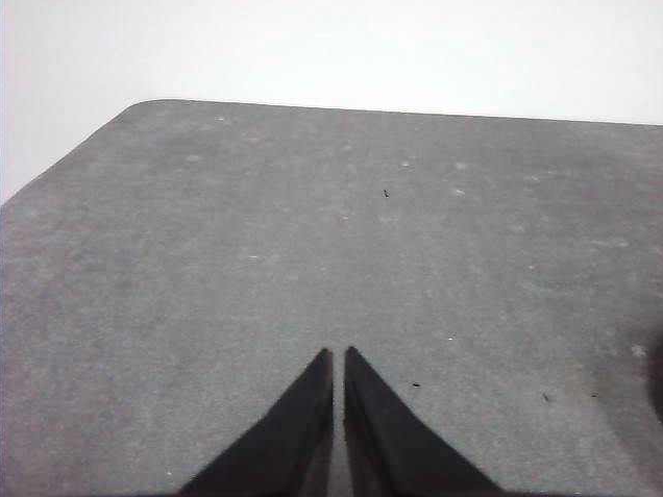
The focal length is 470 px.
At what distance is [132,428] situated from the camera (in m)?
0.239

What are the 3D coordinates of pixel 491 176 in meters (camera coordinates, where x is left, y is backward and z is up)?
(-0.177, -0.523, 0.080)

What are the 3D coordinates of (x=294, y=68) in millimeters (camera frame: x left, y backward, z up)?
(52, -669, 254)

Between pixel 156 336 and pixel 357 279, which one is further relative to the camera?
pixel 357 279

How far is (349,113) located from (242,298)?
0.441 meters

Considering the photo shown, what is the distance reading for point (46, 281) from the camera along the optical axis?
334 millimetres

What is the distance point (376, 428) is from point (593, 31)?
28.94 inches

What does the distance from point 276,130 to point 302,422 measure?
1.861ft

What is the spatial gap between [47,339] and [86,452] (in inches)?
3.61

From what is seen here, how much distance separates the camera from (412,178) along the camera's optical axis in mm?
508

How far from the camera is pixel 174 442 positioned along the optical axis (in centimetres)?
23.3

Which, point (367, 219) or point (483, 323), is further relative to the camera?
point (367, 219)

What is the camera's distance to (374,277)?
354 mm

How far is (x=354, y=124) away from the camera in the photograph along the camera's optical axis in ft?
2.139

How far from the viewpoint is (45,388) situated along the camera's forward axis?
0.258 m

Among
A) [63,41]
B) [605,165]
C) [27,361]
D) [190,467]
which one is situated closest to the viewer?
[190,467]

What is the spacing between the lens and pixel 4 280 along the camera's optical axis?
1.093ft

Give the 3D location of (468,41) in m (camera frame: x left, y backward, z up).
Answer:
(-0.188, -0.648, 0.284)

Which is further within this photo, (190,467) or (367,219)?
(367,219)

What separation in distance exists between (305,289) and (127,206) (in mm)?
199

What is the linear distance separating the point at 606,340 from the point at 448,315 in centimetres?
10.1

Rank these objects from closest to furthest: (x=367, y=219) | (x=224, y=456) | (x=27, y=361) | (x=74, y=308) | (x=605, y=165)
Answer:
(x=224, y=456) < (x=27, y=361) < (x=74, y=308) < (x=367, y=219) < (x=605, y=165)

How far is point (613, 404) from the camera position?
26.3cm
